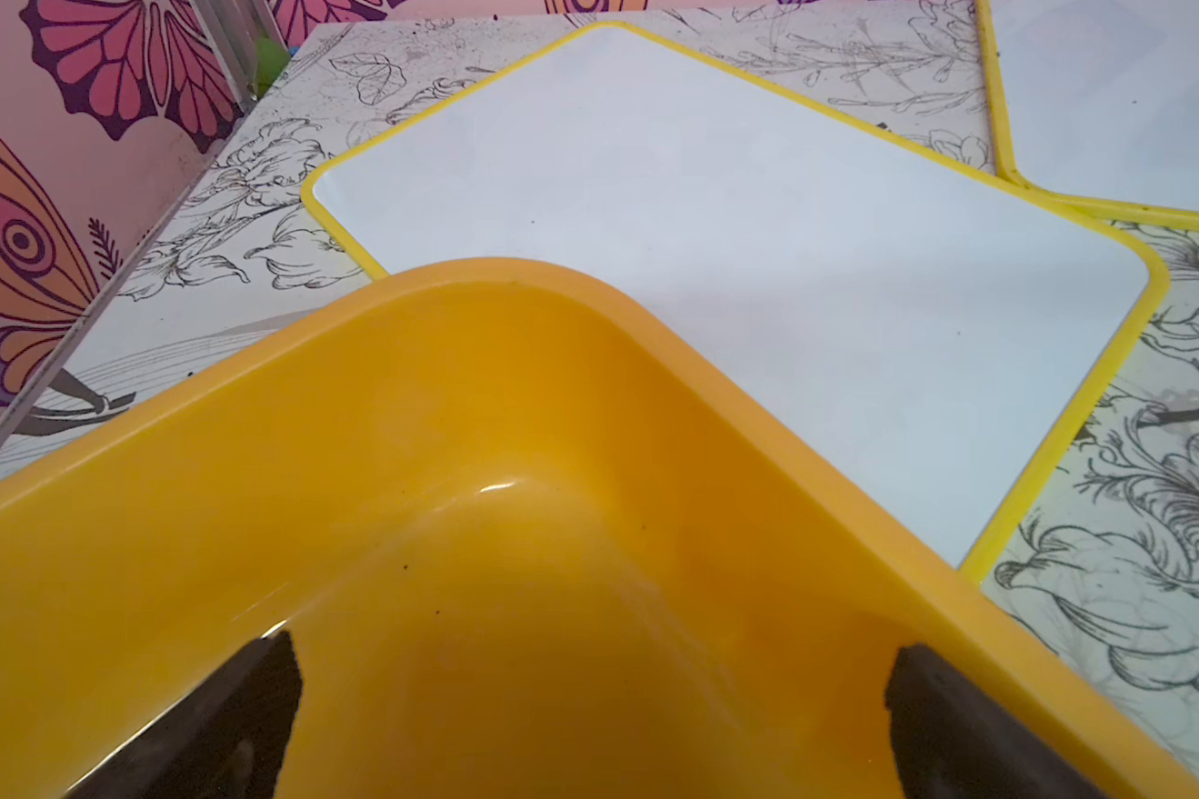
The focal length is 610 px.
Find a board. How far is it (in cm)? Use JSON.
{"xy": [925, 313], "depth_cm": 21.5}
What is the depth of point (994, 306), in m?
0.21
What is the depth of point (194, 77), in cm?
40.1
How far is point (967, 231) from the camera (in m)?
0.24
